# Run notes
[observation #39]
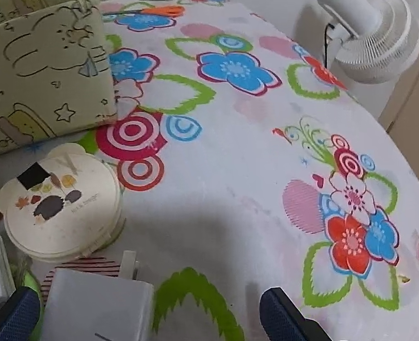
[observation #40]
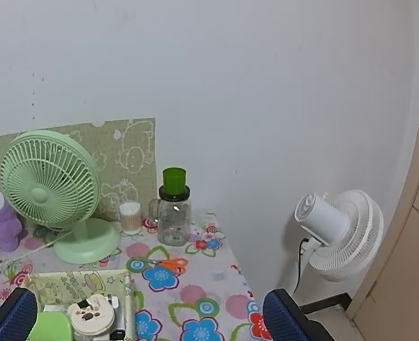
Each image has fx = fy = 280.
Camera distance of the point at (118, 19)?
56.6 cm
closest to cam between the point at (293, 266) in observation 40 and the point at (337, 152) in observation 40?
the point at (337, 152) in observation 40
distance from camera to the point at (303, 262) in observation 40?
82.7 cm
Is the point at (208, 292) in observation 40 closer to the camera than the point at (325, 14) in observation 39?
yes
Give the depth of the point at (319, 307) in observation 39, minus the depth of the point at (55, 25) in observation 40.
-38.9 cm
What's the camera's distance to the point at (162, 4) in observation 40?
58.1 cm
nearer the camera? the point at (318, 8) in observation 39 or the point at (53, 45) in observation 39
the point at (53, 45) in observation 39
